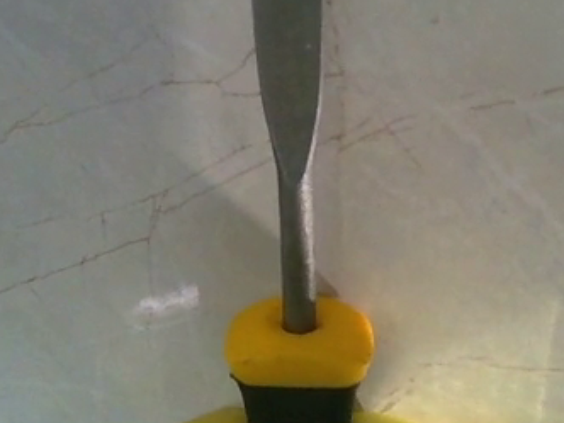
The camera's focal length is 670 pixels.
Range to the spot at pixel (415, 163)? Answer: About 7.2 cm
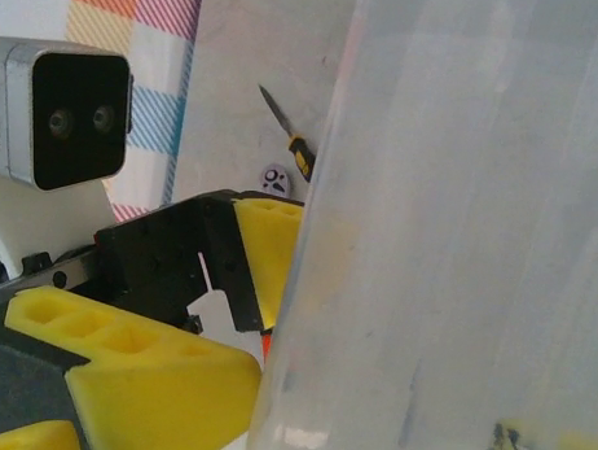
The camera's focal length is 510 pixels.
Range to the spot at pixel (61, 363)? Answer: About 9.5 cm
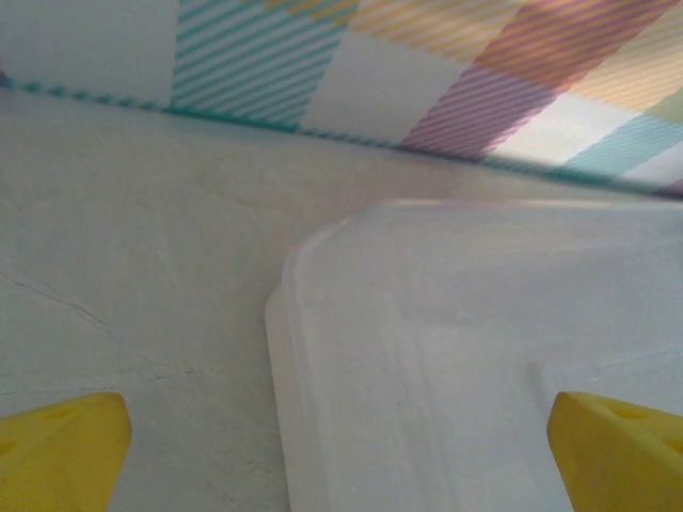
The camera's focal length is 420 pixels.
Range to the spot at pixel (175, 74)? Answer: About 24.2 cm
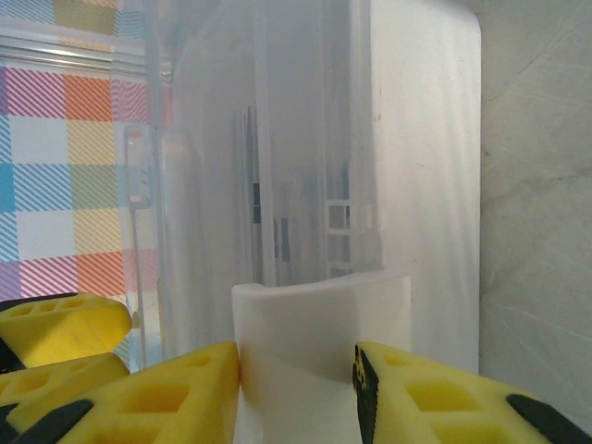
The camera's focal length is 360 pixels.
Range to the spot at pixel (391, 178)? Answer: About 12.4 cm
